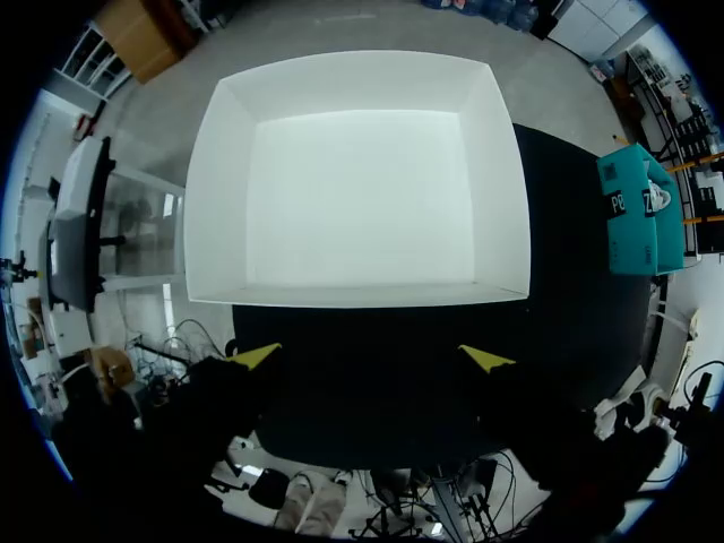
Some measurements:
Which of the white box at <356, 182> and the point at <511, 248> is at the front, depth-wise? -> It's the point at <511, 248>.
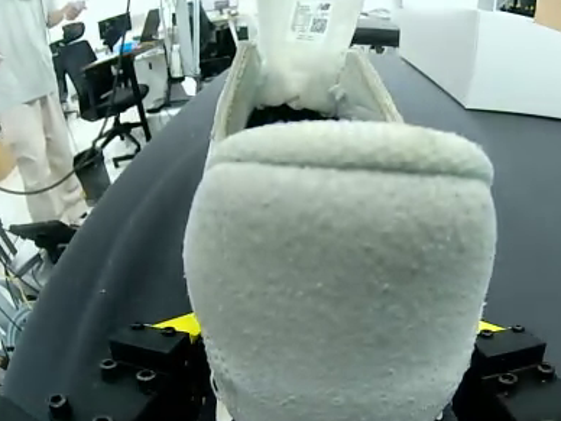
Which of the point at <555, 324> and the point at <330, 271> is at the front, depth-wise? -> It's the point at <330, 271>.
